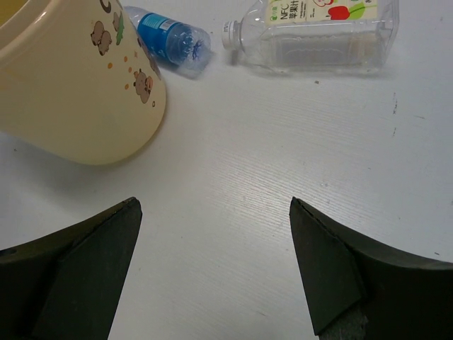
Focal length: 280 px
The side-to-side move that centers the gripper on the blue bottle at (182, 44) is 0.063 meters to the left.
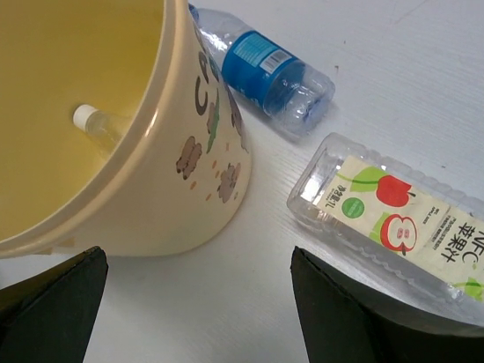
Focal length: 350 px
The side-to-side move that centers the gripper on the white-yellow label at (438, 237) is 0.172 meters to the right.
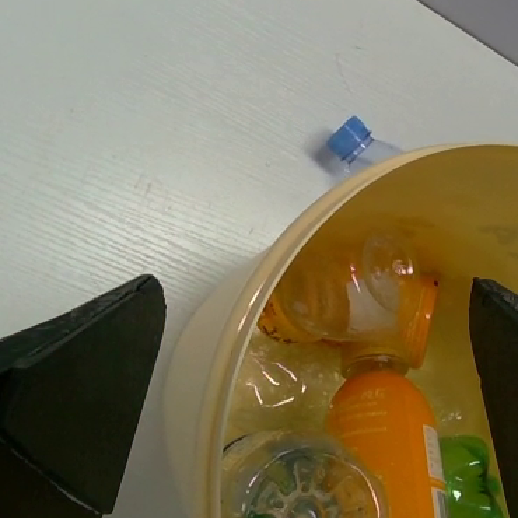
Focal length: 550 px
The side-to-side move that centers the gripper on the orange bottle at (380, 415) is 0.029 meters to the right.
